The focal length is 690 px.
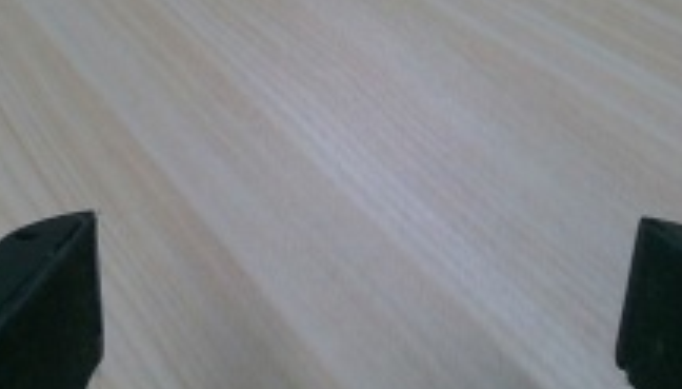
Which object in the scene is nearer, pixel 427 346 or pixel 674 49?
pixel 427 346

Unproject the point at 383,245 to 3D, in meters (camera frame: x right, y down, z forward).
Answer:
(0.008, 0.010, 0.142)

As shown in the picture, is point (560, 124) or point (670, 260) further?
point (560, 124)

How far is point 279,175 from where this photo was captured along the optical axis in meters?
0.154

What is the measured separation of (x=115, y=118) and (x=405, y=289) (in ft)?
0.281

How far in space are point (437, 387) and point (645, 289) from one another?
0.150 feet

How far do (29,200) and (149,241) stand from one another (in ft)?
0.113

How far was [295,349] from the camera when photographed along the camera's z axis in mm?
132

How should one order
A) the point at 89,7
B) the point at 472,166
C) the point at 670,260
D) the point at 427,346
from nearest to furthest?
the point at 670,260 < the point at 427,346 < the point at 472,166 < the point at 89,7

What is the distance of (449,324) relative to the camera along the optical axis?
0.431 ft

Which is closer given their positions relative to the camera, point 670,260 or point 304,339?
point 670,260

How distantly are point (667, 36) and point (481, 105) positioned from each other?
0.155 ft

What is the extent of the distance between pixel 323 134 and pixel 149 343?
6.1cm

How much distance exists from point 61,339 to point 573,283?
0.094 meters

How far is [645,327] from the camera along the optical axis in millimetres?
92

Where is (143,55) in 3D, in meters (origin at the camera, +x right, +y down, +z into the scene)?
(-0.053, -0.037, 0.181)

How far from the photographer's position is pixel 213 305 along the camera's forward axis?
0.138 metres

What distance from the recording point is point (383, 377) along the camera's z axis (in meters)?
0.127

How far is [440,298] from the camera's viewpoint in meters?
0.134

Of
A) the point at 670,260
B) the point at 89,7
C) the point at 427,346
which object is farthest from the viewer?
the point at 89,7

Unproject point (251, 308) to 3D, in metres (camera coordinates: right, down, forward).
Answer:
(-0.018, 0.023, 0.137)

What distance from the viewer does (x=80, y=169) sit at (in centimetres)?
16.2

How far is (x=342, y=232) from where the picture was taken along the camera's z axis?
5.70 inches
